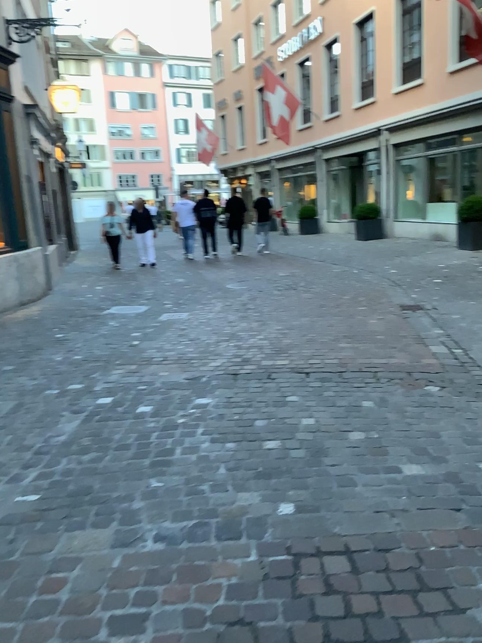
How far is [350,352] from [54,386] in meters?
2.27

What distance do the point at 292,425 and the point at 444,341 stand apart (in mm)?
2173

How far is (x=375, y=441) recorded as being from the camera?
2.99 metres

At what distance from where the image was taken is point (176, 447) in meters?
3.07

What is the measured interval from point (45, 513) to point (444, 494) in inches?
66.0

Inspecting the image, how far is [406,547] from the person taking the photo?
82.5 inches

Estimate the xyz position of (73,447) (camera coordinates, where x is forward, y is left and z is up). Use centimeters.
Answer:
(316, 90, -67)

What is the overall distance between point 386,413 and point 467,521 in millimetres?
1140

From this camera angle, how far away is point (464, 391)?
12.0ft

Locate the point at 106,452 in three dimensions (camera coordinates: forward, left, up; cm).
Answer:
(306, 70, -68)

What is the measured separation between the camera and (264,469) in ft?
9.06

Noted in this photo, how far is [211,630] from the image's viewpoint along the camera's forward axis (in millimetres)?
1744

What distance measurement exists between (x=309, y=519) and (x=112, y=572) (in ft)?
2.51

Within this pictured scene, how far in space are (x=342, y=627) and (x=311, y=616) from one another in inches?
3.9

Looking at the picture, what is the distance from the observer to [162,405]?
371 centimetres

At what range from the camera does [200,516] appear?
2385 mm

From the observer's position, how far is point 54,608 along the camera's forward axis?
1.90 meters

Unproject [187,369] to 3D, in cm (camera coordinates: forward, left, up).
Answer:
(447, 41, -37)
